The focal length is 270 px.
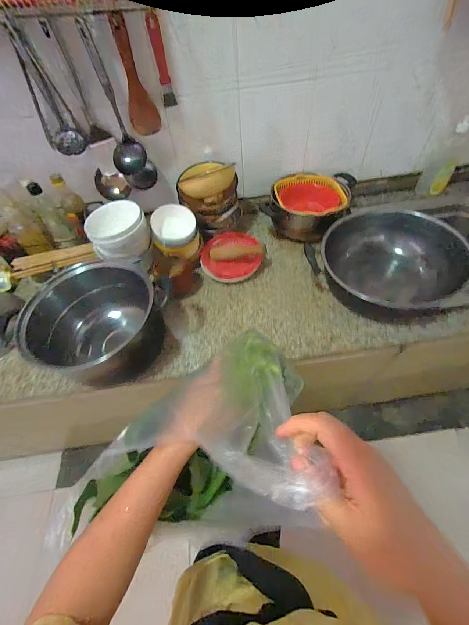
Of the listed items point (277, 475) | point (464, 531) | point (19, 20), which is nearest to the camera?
point (277, 475)

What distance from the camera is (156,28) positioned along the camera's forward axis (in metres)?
0.583

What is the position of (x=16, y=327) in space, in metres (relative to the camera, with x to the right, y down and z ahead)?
(-0.458, 0.031, 0.561)

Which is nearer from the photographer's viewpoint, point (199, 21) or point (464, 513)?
point (199, 21)

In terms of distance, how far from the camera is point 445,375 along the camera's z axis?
1571 millimetres

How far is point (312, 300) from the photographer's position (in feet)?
2.417

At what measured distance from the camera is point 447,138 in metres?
0.895

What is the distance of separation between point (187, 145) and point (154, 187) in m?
0.157

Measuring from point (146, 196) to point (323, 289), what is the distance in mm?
606

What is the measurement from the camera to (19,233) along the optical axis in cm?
81.6

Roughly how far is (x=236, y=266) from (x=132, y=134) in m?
0.456

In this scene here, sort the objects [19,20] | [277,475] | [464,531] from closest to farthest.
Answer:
[277,475] < [19,20] < [464,531]

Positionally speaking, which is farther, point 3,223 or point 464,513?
point 464,513

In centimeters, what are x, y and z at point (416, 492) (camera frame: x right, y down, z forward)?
(101.8, 100.7, 148.9)

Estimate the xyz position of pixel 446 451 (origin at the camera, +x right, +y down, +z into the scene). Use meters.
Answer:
(1.139, 0.746, 1.430)

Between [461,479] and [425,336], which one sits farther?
[461,479]

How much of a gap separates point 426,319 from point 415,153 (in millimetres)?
622

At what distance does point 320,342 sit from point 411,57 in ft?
2.732

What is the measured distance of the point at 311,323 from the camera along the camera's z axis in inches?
27.15

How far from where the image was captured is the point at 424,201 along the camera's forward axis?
1004 mm

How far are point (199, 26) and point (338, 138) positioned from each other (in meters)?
0.532

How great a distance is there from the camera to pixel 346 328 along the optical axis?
0.675 m

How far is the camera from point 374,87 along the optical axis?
0.806 metres
